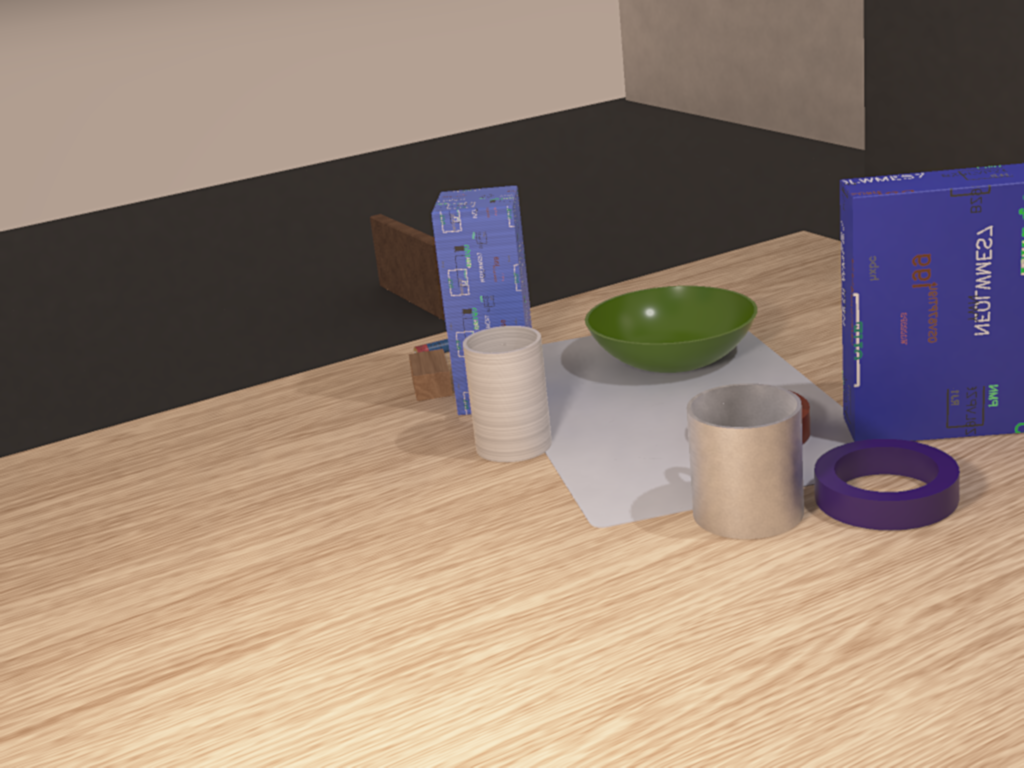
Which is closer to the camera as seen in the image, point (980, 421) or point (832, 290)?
point (980, 421)

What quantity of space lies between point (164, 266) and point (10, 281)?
527mm

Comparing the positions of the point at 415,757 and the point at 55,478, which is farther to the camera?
the point at 55,478

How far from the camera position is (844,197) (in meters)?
1.077

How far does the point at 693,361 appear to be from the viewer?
4.165 feet

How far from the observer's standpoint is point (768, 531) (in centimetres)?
99.3

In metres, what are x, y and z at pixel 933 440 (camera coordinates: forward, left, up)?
(1.115, -0.345, -0.046)

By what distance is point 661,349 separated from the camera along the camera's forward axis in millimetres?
1252

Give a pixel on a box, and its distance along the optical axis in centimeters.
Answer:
[479, 269], 120.8 centimeters

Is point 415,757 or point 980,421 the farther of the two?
point 980,421

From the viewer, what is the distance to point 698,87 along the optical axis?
5.850 metres

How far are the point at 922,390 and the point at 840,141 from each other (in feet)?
13.880

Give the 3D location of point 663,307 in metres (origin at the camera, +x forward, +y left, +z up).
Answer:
(1.395, -0.155, 0.078)

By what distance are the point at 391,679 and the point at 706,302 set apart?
2.088 ft

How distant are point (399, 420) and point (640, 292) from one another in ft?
0.972

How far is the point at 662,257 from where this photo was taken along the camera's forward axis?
4.058 m

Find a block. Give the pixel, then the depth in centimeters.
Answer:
(430,375), 130.1 centimeters

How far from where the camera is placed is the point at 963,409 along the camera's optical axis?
1.102 m

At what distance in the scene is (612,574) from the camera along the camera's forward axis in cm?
97.0
